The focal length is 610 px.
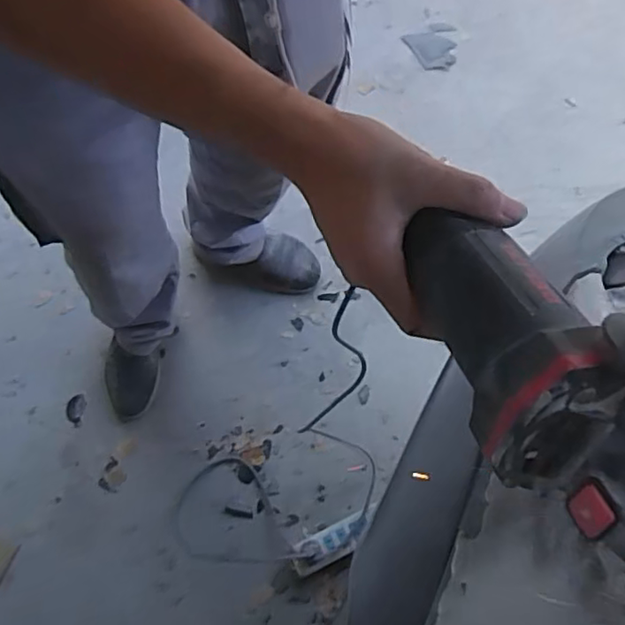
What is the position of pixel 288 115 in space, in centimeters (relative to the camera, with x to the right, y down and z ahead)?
(-1.3, -10.7, 32.8)

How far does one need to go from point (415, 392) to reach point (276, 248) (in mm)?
379

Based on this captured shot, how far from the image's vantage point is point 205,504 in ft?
3.647

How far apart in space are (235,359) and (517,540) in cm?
81.3

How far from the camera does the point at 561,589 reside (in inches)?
13.65

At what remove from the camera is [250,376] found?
3.809 feet

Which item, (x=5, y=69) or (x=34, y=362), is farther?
(x=34, y=362)

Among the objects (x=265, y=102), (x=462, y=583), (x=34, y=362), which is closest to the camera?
(x=265, y=102)

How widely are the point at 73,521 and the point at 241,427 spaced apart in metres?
0.349

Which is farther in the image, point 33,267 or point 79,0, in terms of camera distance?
point 33,267

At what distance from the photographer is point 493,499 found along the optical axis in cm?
45.5

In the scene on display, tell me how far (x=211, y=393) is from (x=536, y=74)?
3.119ft

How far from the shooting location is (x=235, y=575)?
42.79 inches

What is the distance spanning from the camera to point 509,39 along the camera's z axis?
4.296 feet

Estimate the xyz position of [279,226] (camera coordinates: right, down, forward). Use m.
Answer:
(-0.063, -0.165, 1.165)

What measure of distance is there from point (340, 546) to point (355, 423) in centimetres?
21.2

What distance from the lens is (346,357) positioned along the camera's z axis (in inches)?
46.17

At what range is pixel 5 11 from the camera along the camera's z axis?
1.056 ft

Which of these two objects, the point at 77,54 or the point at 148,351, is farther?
the point at 148,351

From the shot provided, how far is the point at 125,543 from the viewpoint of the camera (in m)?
1.106

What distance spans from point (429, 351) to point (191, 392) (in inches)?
17.94

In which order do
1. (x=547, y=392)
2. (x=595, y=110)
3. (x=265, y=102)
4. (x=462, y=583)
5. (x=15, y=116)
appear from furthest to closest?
(x=595, y=110)
(x=15, y=116)
(x=462, y=583)
(x=265, y=102)
(x=547, y=392)

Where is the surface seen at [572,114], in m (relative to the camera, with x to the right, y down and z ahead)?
(0.547, -0.418, 1.278)
